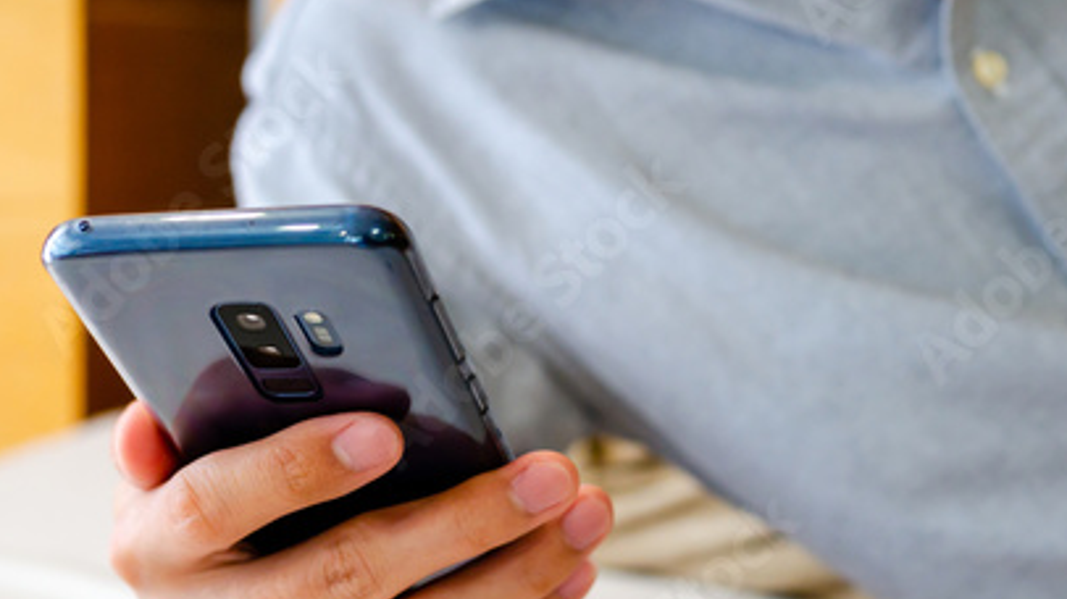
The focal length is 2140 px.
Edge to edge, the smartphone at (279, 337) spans 72 millimeters.
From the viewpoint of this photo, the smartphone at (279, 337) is 437 millimeters away.
